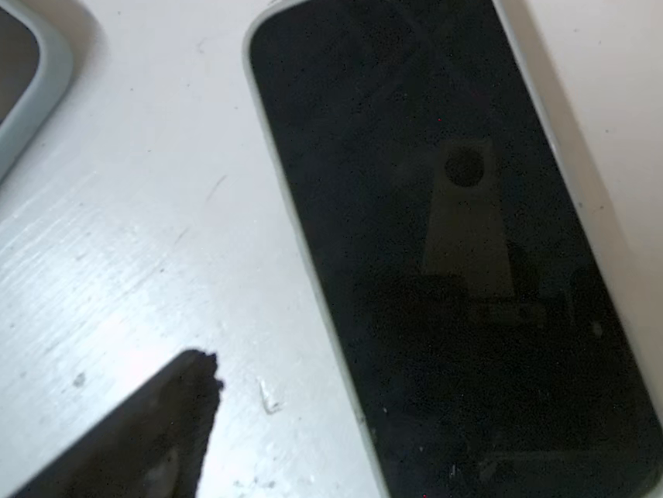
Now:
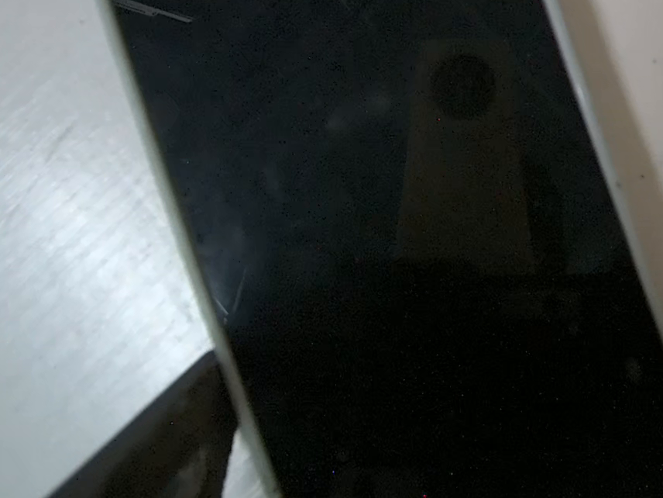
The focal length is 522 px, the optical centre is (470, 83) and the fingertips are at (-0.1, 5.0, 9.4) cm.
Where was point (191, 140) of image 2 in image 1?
[309, 186]
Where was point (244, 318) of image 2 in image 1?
[342, 304]
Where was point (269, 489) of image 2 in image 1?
[359, 418]
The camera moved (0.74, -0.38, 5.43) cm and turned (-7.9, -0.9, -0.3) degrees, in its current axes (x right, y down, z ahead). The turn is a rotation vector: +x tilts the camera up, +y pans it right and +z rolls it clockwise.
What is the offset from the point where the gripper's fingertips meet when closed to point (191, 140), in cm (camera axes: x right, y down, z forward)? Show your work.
In image 1: (309, 186)
Lens distortion: small
Without the rotation = (309, 186) rotated by (7.9, 0.9, 0.3) degrees = (320, 112)
Disparity in x = 320 - 191 = 129 px
Pixels from centre = 320 - 470 = -150 px
Depth = (focal length * move right - pixels from centre * move ahead) / disparity = (522 * 0.74 - (-150) * 5.43) / 129 = (386.28 - (-814.5)) / 129 = 1200.78 / 129 = 9.3 cm
Right of the camera = (x - centre x) * depth / focal length = (191 - 470) * 9.3 / 522 = -5.0 cm
Down from the camera = (y - centre y) * depth / focal length = (140 - 83) * 9.3 / 522 = 1.0 cm
From the fingertips = (right, down, depth) - fingertips = (-5.0, 1.0, 9.3) - (-0.1, 5.0, 9.4) = (-4.9, -4.0, -0.1) cm
Between the fingers? no
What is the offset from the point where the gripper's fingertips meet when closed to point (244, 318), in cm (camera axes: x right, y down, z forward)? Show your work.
In image 1: (342, 304)
Lens distortion: small
Without the rotation = (342, 304) rotated by (7.9, 0.9, 0.3) degrees = (355, 222)
Disparity in x = 355 - 244 = 111 px
Pixels from centre = 355 - 470 = -115 px
Depth = (focal length * move right - pixels from centre * move ahead) / disparity = (522 * 0.74 - (-115) * 5.43) / 111 = (386.28 - (-624.45)) / 111 = 1010.73 / 111 = 9.1 cm
Right of the camera ≈ -4.0 cm
Down from the camera ≈ 3.8 cm
From the fingertips = (right, down, depth) - fingertips = (-4.0, 3.8, 9.1) - (-0.1, 5.0, 9.4) = (-3.9, -1.2, -0.3) cm
Between the fingers? maybe
